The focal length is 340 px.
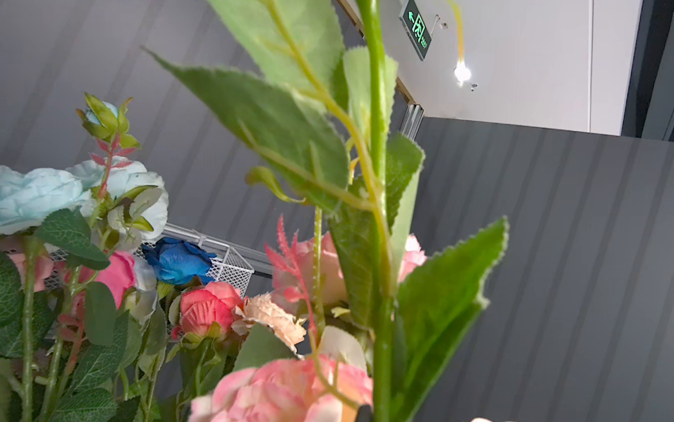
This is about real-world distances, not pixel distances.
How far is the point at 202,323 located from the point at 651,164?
0.77 meters

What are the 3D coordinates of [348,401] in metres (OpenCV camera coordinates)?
(0.004, 0.054, 0.101)

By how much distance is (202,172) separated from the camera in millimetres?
571

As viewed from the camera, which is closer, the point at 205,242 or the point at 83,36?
the point at 83,36

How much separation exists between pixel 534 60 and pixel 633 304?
6.597 ft

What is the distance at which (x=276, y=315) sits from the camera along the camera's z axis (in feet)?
1.15

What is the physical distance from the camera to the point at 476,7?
1929mm

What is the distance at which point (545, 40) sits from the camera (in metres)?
1.90

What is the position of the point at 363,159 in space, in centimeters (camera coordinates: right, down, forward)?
(0.7, -1.1, 7.9)

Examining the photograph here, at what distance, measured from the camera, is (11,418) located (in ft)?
0.77

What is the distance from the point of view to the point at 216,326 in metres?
0.36

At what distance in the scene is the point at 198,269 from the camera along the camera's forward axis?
14.63 inches

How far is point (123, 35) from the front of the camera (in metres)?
0.47

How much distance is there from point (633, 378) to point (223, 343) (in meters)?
0.64

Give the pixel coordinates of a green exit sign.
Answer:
[415, 29]

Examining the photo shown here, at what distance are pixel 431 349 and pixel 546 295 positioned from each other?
2.222 feet

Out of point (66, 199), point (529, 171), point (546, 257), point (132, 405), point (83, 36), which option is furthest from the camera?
point (529, 171)

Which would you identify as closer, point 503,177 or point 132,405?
point 132,405
